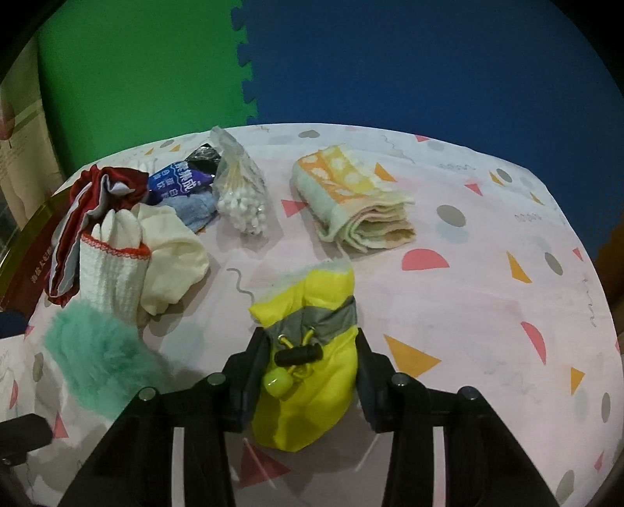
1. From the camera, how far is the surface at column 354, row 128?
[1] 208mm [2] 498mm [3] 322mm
[3] 322mm
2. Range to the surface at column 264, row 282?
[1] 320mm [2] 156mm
[2] 156mm
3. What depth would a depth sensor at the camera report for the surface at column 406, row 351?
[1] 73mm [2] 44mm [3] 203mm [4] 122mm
[4] 122mm
